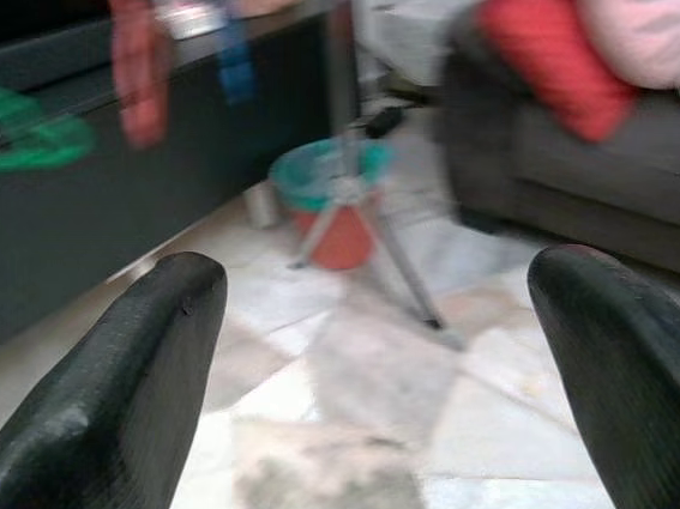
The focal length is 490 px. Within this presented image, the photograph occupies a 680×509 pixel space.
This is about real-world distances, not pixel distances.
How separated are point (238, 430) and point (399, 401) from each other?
0.30 m

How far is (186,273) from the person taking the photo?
89 millimetres

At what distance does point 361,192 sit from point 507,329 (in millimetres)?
421

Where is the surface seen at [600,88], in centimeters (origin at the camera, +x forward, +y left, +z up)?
(84.7, -45.6, 29.3)

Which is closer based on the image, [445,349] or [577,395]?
[577,395]

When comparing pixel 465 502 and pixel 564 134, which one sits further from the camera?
pixel 564 134

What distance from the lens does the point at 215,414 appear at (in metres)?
0.95

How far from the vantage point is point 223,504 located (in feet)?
2.70

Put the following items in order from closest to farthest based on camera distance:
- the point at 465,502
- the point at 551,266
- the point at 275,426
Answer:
1. the point at 551,266
2. the point at 465,502
3. the point at 275,426

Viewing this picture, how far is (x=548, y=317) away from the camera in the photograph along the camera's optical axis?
3.70 inches

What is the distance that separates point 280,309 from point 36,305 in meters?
0.48

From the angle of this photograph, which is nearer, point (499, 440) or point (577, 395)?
point (577, 395)

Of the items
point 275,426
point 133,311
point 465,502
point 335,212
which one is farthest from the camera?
point 335,212

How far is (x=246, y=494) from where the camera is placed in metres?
0.83

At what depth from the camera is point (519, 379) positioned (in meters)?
0.93

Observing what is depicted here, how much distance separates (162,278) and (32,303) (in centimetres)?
94.3

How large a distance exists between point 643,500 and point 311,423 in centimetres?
89.5

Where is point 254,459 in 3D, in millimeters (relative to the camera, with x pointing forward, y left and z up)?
(876, 149, -361)

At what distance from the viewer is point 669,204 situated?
0.88m

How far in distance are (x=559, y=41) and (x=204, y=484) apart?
98.0 centimetres

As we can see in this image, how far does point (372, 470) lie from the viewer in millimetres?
834

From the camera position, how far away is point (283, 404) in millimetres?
952

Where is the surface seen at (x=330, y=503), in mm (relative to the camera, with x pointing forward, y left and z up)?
(802, 15, -404)
